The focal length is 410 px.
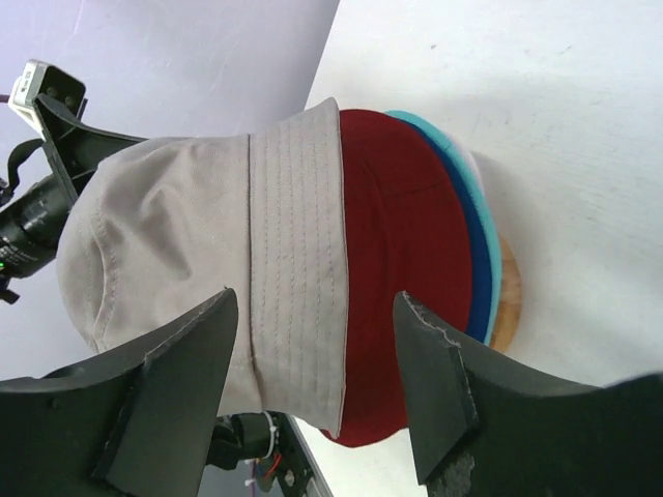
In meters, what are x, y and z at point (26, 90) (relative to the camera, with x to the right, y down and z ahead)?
(-0.250, -0.135, 0.329)

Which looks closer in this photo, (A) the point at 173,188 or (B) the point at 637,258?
(A) the point at 173,188

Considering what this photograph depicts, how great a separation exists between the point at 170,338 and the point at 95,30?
0.623m

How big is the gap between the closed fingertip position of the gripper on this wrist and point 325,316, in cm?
3.2

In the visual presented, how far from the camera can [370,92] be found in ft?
1.707

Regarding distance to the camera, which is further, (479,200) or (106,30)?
(106,30)

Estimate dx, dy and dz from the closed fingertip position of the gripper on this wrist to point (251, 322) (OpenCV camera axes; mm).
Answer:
(-32, 15, 41)

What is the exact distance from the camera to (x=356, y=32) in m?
0.568

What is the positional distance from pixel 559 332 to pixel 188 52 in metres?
0.613

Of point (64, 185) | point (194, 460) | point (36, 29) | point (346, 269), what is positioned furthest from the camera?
point (36, 29)

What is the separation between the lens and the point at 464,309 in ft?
0.785

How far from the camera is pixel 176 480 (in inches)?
3.64

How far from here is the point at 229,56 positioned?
2.076ft

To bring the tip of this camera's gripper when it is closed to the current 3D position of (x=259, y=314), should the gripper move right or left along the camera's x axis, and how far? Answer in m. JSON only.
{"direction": "left", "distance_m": 0.027}

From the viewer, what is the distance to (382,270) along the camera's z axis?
0.224 m

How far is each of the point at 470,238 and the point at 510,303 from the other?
94 millimetres

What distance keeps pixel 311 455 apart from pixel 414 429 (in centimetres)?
46.2

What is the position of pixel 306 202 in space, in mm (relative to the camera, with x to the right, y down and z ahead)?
(-12, -24, 187)

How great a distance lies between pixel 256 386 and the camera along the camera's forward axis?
0.678 ft

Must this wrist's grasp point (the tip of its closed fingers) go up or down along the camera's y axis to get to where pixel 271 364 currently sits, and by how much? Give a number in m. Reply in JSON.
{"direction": "down", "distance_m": 0.036}

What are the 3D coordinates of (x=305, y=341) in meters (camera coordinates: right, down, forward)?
(-0.012, 0.039, 0.185)

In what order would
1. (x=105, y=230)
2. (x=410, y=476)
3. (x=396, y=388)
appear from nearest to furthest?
(x=105, y=230) → (x=396, y=388) → (x=410, y=476)

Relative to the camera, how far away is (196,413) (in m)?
0.105

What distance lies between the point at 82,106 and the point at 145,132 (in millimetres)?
268

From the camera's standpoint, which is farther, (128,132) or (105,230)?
(128,132)

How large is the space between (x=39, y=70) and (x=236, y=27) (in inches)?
14.21

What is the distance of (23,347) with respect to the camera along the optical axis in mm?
697
